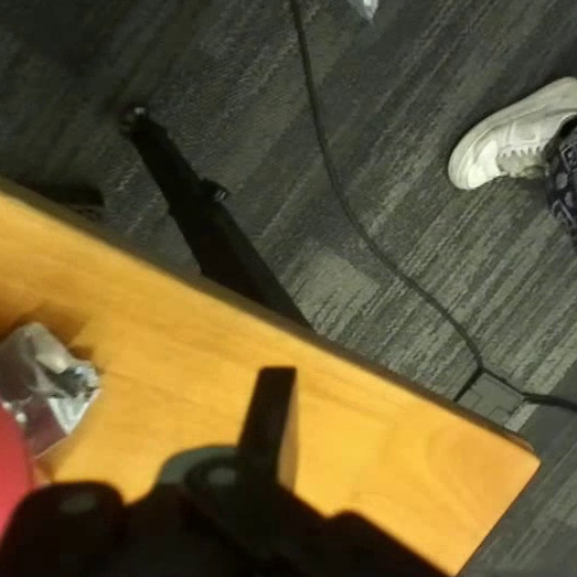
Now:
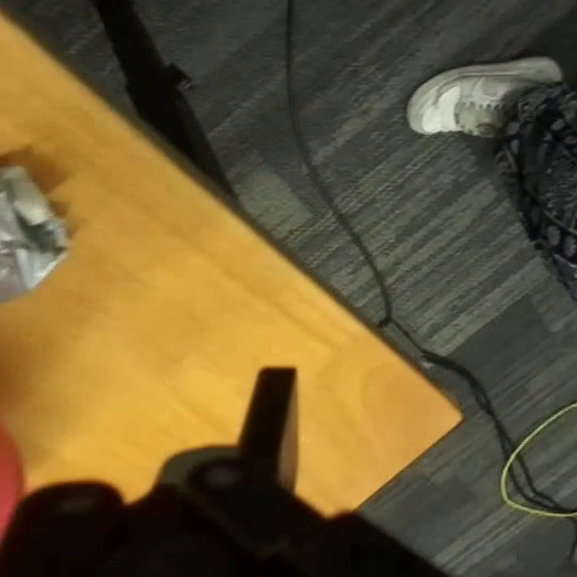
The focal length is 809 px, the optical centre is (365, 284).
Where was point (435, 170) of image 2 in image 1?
[490, 213]
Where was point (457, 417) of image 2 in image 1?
[535, 462]
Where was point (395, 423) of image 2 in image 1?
[471, 481]
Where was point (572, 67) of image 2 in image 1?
out of view
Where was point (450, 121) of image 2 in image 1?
[495, 171]
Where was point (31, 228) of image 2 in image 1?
[58, 377]
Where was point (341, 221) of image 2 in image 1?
[410, 284]
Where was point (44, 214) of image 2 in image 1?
[66, 361]
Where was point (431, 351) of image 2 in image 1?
[532, 392]
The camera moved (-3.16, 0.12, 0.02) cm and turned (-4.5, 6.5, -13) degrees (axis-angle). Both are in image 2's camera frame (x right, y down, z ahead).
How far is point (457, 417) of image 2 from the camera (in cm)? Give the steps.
Same point in image 1: (535, 462)
Lens distortion: small
With the camera's turn undone = (535, 462) rotated by (4.5, -6.5, 13) degrees = (404, 417)
Parallax in x = 404 - 457 = -53 px
Pixels from centre = 404 - 365 = 39 px
Depth = (focal length × move right - pixels from centre × move ahead) / parallax = (809 × (-3.16) - 39 × 0.02) / (-53) = (-2556.44 - 0.78) / (-53) = -2557.22 / (-53) = 48.2 cm
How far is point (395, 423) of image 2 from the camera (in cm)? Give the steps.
Same point in image 1: (471, 481)
Lens distortion: small
With the camera's turn undone = (471, 481) rotated by (4.5, -6.5, 13) degrees = (340, 422)
Parallax in x = 340 - 395 = -55 px
Pixels from centre = 340 - 365 = -25 px
Depth = (focal length × move right - pixels from centre × move ahead) / parallax = (809 × (-3.16) - (-25) × 0.02) / (-55) = (-2556.44 - (-0.5)) / (-55) = -2555.94 / (-55) = 46.5 cm
